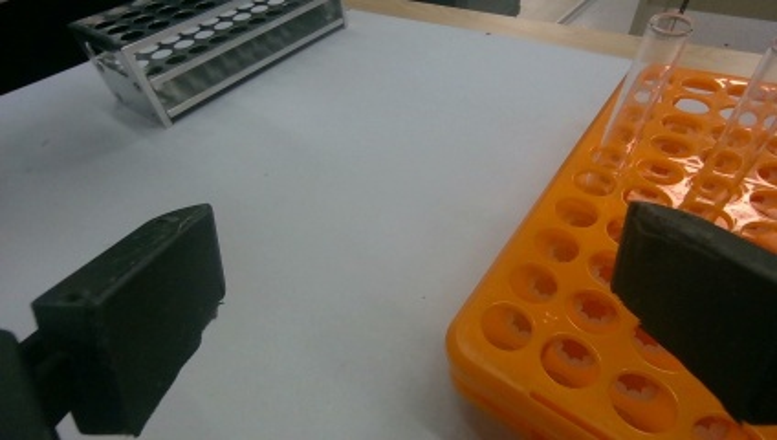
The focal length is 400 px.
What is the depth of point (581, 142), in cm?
21.2
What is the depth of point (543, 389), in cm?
12.8
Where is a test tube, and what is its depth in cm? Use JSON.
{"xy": [669, 26], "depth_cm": 14.5}
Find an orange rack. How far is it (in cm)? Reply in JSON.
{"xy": [559, 363], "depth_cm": 13.6}
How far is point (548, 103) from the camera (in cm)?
32.5
